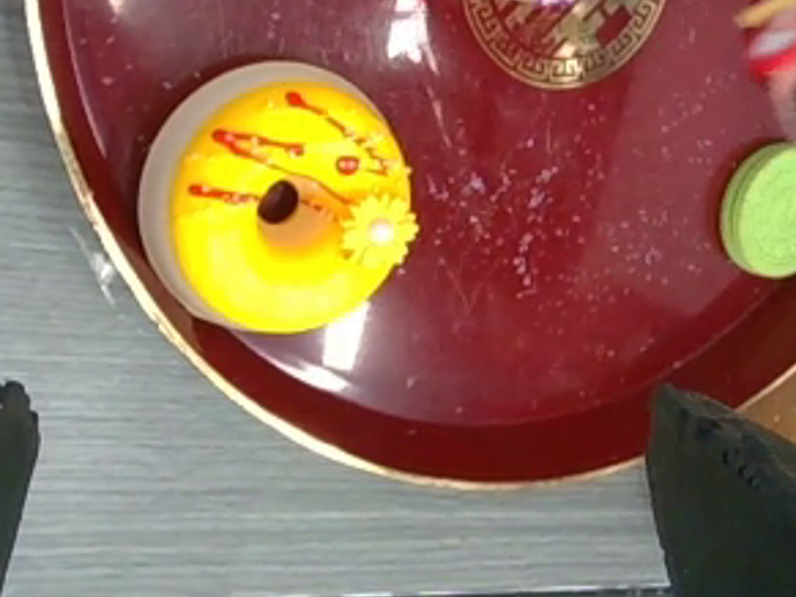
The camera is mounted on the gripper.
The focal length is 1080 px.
Input: Someone faces the lens and wants the yellow donut. Starting from the green macaron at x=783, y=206, which way should they reach, their right or left?
A) right B) left
Output: A) right
Input: In which direction, rightward or leftward from the camera, would a sideways sweep of the yellow donut bring it into contact with the green macaron?
A) leftward B) rightward
Output: B) rightward
Input: Hooking the red tray at x=564, y=283 and towing it leftward across the picture would take it which way, toward the centre or away from the centre?
A) away from the centre B) toward the centre
Output: B) toward the centre
Input: Scanning sideways across the image, starting from which edge, right or left, would the red tray at x=564, y=283 turn up later?
A) right B) left
Output: B) left
